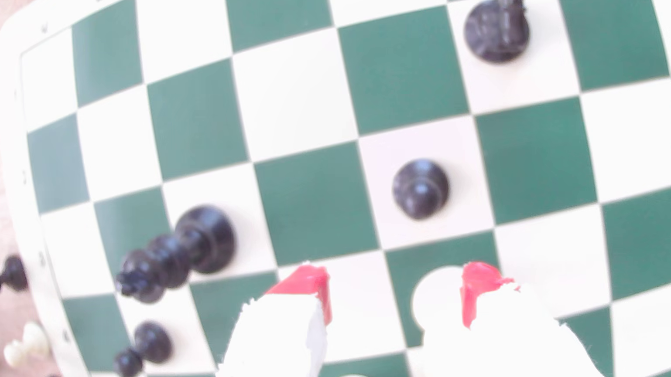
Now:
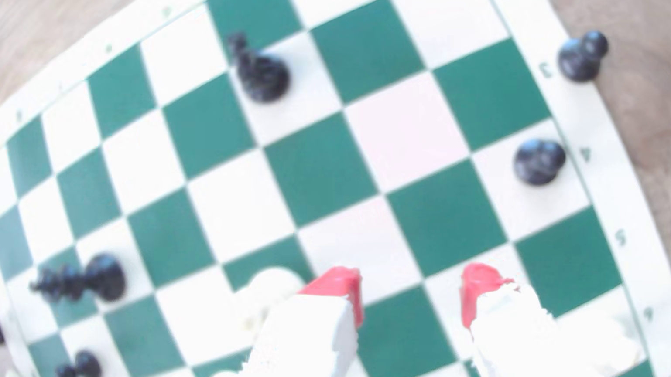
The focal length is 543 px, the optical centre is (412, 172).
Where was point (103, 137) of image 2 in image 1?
[237, 48]
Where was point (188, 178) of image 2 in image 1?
[364, 131]
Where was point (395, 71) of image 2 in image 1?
[642, 69]
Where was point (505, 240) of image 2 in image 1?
out of view
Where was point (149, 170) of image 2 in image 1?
[304, 108]
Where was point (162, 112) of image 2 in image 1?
[338, 35]
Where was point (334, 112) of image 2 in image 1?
[569, 96]
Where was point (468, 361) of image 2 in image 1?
out of view
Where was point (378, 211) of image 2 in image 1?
[590, 221]
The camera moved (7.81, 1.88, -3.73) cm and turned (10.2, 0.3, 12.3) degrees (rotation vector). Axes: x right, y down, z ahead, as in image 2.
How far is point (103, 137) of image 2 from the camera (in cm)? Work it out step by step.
In image 1: (237, 48)
Lens distortion: too large to triangulate
Depth ≈ 21.2 cm
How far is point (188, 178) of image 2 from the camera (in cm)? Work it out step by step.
In image 1: (364, 131)
Lens distortion: too large to triangulate
Depth ≈ 21.0 cm
